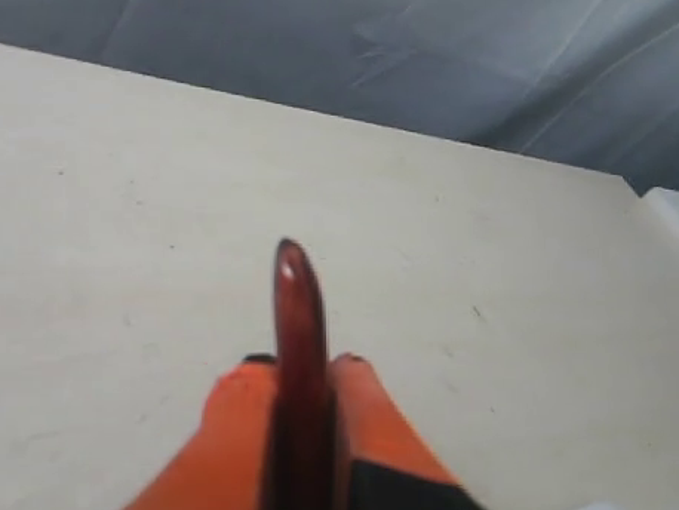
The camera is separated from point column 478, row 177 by 0.634 m.
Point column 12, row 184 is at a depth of 0.323 m.
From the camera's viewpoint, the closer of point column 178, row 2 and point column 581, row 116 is point column 178, row 2.
